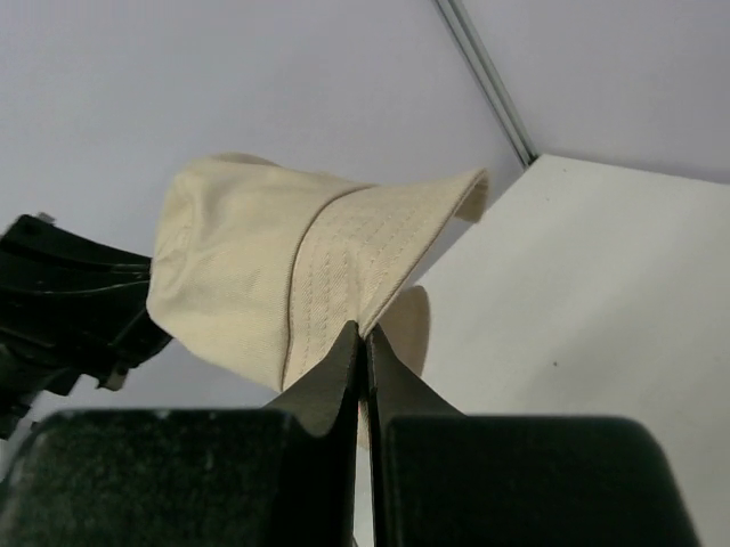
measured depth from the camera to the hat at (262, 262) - 18 cm
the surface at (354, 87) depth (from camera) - 74 cm
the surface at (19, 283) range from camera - 24 cm
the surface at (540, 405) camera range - 56 cm
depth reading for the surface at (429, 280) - 85 cm
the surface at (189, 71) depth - 64 cm
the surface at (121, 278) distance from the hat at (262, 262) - 13 cm
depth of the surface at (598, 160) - 77 cm
